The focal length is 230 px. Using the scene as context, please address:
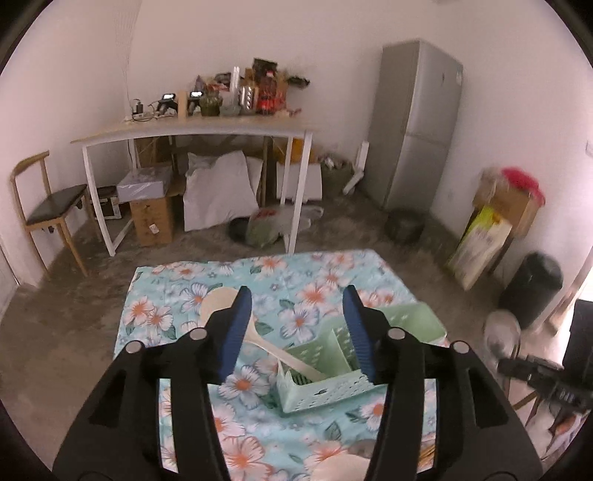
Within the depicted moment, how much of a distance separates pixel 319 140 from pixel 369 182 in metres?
0.646

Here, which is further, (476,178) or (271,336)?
(476,178)

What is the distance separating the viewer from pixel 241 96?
3.566ft

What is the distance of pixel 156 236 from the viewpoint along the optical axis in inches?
46.10

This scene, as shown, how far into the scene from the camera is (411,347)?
0.066 m

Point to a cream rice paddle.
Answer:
(219, 300)

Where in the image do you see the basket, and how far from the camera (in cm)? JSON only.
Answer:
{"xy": [326, 392], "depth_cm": 19.2}

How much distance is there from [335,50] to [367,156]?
1137mm

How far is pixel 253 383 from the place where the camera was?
0.256 meters

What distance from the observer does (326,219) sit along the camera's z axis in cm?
171.8

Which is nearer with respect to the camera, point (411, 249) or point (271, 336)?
point (271, 336)

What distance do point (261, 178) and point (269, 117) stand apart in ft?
1.902

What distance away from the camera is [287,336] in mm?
330

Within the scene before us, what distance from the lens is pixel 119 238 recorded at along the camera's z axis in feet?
3.724

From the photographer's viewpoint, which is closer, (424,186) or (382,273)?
(382,273)

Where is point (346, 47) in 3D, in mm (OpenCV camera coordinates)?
(464, -1793, 1580)

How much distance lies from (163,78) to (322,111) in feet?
5.208

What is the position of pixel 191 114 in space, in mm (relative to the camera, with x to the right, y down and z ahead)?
(-599, -678, 1043)

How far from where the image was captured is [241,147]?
1.727m
